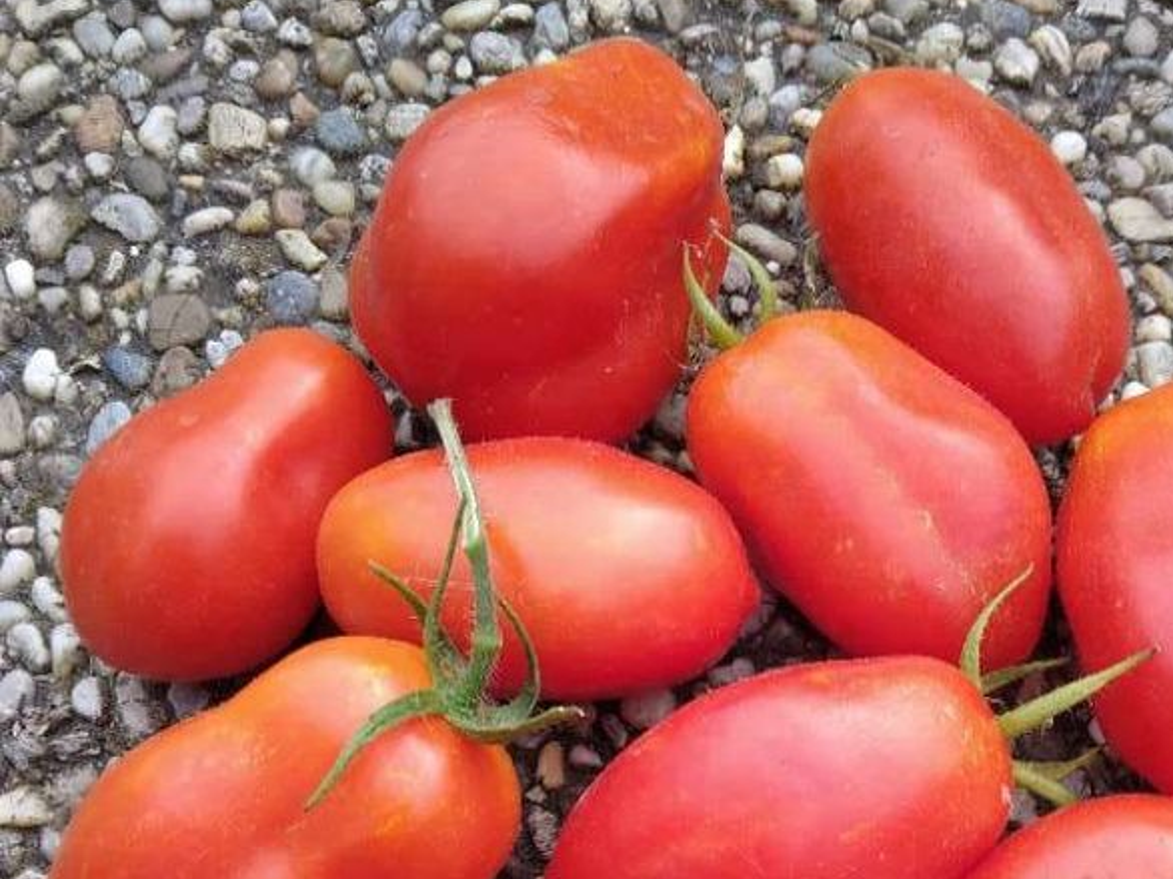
I'm curious how long the green tomato stem at 441,649 is. Tell me briefly. Answer: That's around 4.7 cm.
I want to know how far the green tomato stem at 441,649 is from the camera. Tell me briefly. Answer: It's roughly 41.9 cm from the lens.
